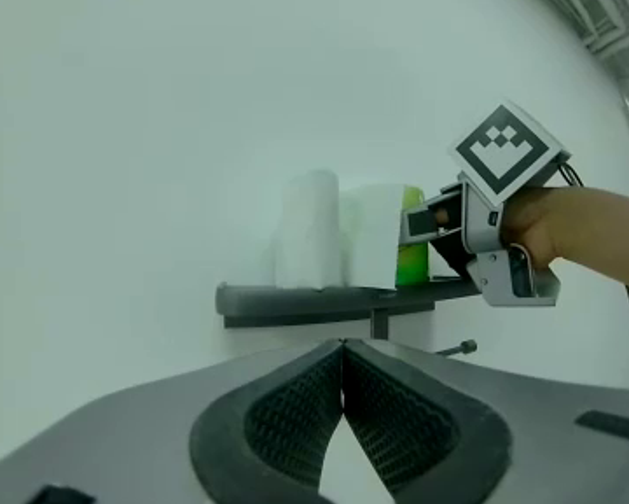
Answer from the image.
Operator: How far does the spot at (138, 118) sit from the spot at (565, 368)? [cm] Tell me briefly.
Robot: Estimated: 96.3 centimetres.
Operator: How far into the scene is the spot at (138, 118), counting from the camera? [cm] Tell me briefly.
Robot: Close to 25.9 centimetres.
Operator: How much larger is the depth of the spot at (292, 132) than that of the spot at (497, 121)? [cm] Answer in a sentence.
Robot: The spot at (292, 132) is 16.5 centimetres farther back.
Operator: Along the viewing direction, how far away is the spot at (402, 235)? [cm] Tell me briefly.
Robot: Estimated at 22.6 centimetres.
Operator: Need depth of the spot at (381, 74) from the camera. [cm] Tell me briefly.
Robot: Somewhere near 36.2 centimetres.
